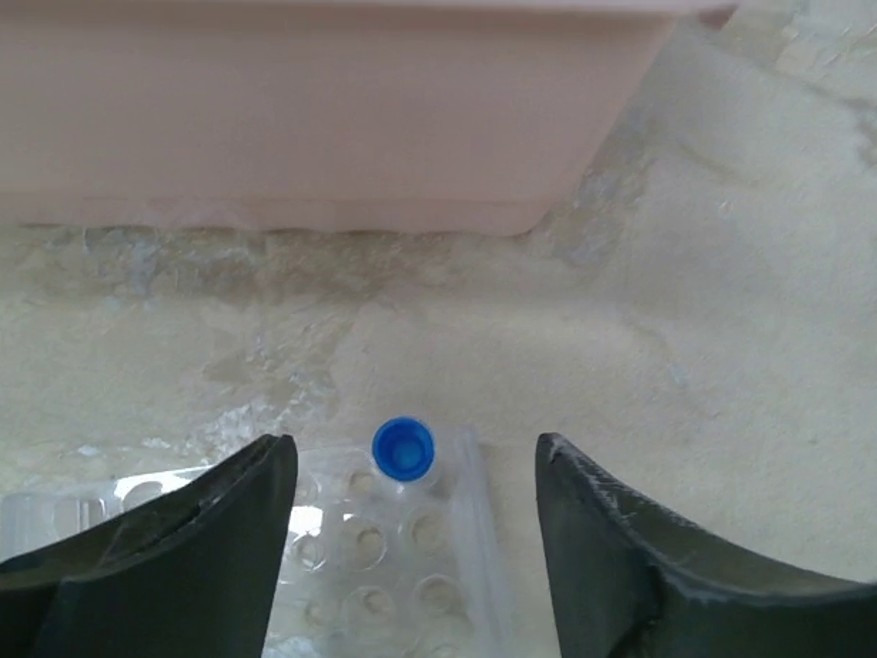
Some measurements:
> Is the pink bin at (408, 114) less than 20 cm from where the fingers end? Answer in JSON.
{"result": true}
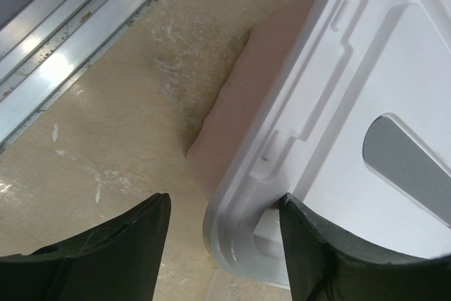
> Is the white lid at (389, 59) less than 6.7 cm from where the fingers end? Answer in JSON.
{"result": false}
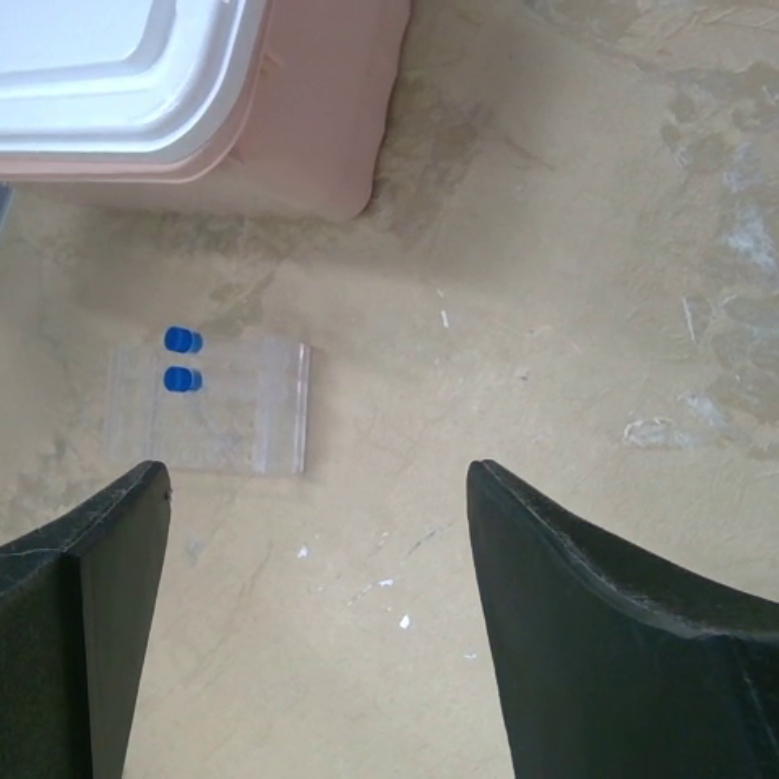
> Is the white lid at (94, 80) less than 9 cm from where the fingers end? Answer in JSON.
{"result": false}
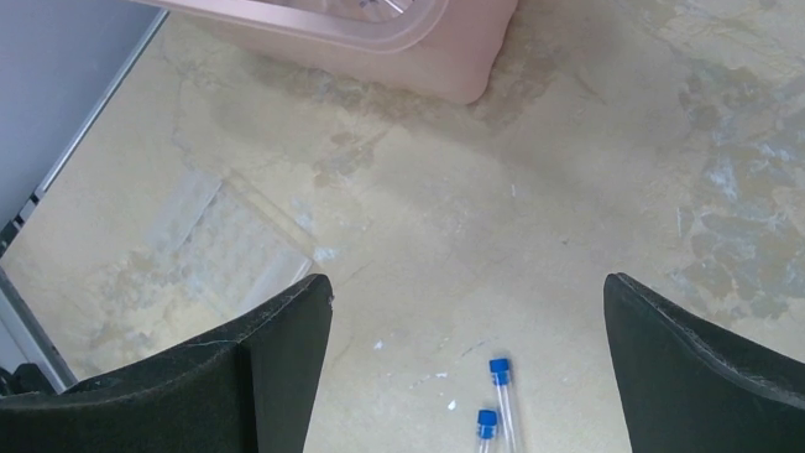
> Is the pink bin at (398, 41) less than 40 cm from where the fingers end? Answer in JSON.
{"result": true}
